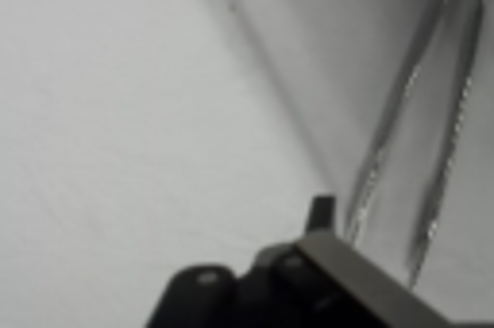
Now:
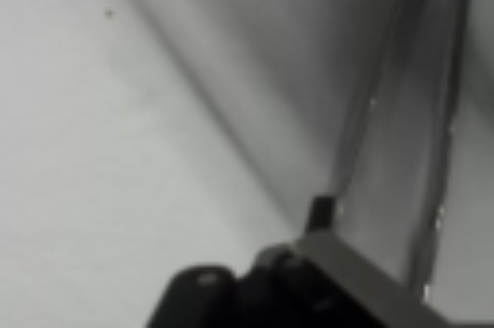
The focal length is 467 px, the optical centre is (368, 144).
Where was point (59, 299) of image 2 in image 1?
[166, 207]
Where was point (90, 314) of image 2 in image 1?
[187, 221]
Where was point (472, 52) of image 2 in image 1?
[481, 56]
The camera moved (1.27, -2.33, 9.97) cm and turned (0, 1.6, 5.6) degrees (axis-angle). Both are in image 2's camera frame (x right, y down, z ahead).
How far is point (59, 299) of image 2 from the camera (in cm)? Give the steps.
In image 1: (166, 207)
Lens distortion: small
Corrected for the turn = (166, 207) rotated by (0, -1.6, -5.6) degrees = (158, 228)
Shift in x = 158 - 59 = 99 px
Pixels from centre = 158 - 368 = -210 px
Depth = (focal length * move right - pixels from centre * move ahead) / shift = (467 * 1.27 - (-210) * 9.97) / 99 = (593.09 - (-2093.7)) / 99 = 2686.79 / 99 = 27.1 cm
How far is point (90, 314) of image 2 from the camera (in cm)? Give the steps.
In image 1: (187, 221)
Lens distortion: small
Corrected for the turn = (187, 221) rotated by (0, -1.6, -5.6) degrees = (180, 240)
Shift in x = 180 - 90 = 90 px
Pixels from centre = 180 - 368 = -188 px
Depth = (focal length * move right - pixels from centre * move ahead) / shift = (467 * 1.27 - (-188) * 9.97) / 90 = (593.09 - (-1874.36)) / 90 = 2467.45 / 90 = 27.4 cm
